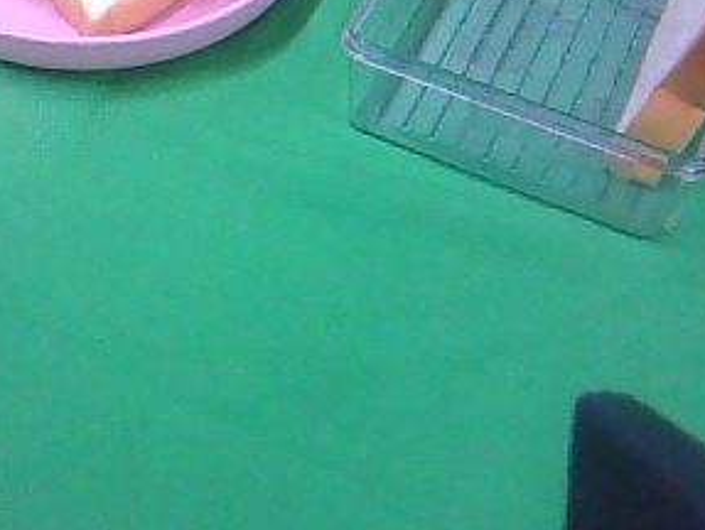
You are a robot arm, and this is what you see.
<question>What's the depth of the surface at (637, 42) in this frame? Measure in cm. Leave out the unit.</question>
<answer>51.5</answer>
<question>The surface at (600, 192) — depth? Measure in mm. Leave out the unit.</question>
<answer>462</answer>
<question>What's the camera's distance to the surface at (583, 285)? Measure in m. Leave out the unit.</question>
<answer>0.440</answer>
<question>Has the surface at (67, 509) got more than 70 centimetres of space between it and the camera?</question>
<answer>no</answer>
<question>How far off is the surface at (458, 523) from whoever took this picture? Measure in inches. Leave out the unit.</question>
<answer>15.0</answer>
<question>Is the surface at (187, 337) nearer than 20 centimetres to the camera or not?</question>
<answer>no</answer>
